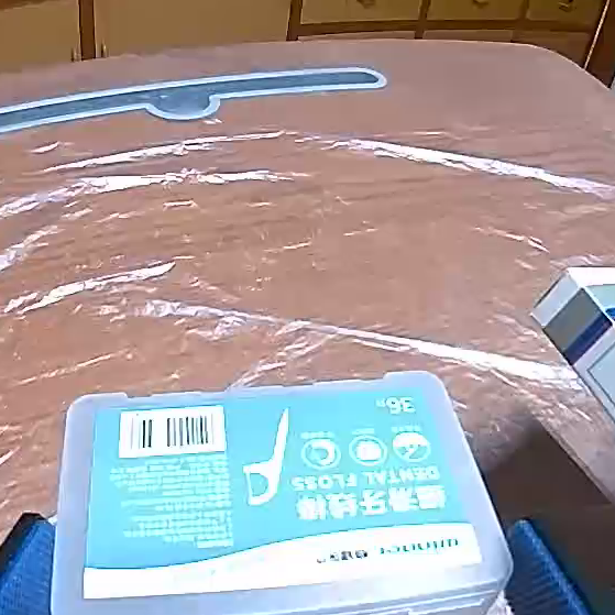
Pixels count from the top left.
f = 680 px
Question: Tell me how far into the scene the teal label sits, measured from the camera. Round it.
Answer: Approx. 0.11 meters

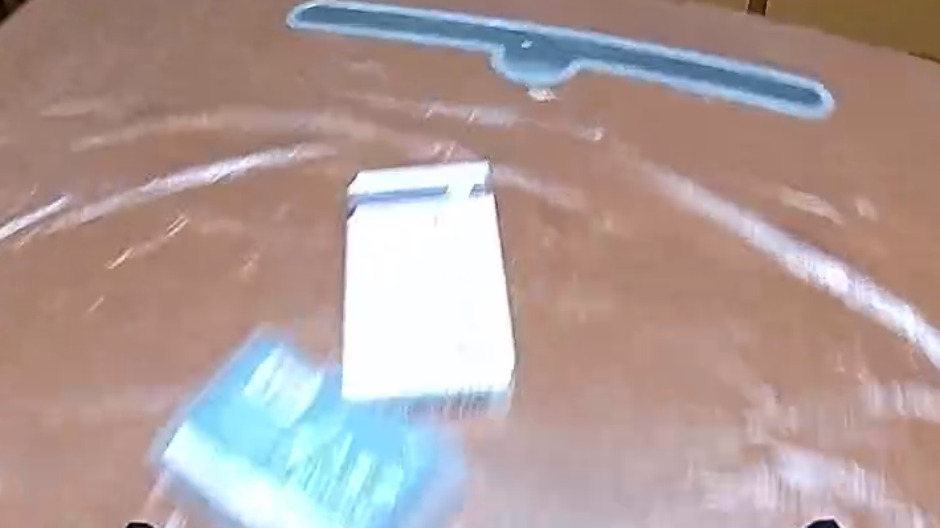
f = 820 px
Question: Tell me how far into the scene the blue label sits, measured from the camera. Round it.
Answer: Approx. 0.21 meters

